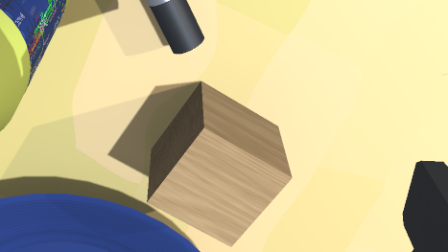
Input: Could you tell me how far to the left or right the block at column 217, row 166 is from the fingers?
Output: right: 1.9 centimeters
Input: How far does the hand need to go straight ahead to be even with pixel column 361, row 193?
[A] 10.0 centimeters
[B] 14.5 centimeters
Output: [B]
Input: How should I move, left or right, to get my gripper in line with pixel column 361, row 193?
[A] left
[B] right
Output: [B]
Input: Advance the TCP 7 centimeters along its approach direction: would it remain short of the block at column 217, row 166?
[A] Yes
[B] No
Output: [A]
